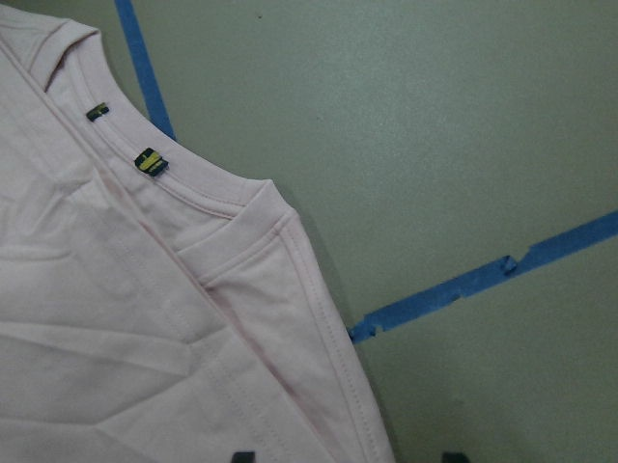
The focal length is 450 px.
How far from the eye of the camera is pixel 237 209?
8.62 inches

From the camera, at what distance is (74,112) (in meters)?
0.252

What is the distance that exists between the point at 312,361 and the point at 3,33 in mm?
278

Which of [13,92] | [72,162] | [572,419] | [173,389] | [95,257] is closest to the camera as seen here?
[572,419]

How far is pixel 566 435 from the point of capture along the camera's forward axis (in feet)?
0.567

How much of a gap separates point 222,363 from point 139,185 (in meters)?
0.101

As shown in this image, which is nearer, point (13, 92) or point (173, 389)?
point (173, 389)

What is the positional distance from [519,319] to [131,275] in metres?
0.177

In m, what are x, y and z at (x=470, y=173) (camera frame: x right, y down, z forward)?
(0.076, -0.027, 0.212)

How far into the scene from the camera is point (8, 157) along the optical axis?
9.73 inches

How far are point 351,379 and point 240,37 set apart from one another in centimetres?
19.5

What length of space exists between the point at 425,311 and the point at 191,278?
10.8 centimetres

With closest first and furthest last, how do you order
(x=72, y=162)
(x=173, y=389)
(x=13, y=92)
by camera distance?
1. (x=173, y=389)
2. (x=72, y=162)
3. (x=13, y=92)

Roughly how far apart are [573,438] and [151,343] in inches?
7.06

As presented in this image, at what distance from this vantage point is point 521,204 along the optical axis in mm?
204

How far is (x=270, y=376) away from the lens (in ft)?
0.631

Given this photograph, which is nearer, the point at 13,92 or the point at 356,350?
the point at 356,350

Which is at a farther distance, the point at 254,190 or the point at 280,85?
the point at 280,85

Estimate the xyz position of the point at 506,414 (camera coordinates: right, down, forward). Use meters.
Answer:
(0.078, 0.074, 0.178)

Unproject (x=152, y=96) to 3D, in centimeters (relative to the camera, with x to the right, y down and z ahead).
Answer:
(-8.9, -7.5, 25.0)

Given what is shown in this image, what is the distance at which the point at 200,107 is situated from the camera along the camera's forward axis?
0.798ft

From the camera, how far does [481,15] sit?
240 mm

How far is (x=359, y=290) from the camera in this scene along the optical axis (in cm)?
20.1
